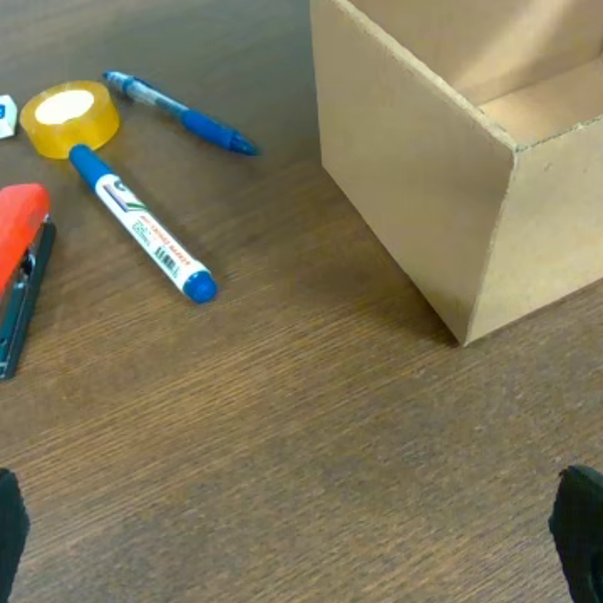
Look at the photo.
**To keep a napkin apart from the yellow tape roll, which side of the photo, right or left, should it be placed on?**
Right.

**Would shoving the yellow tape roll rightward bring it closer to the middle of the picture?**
Yes.

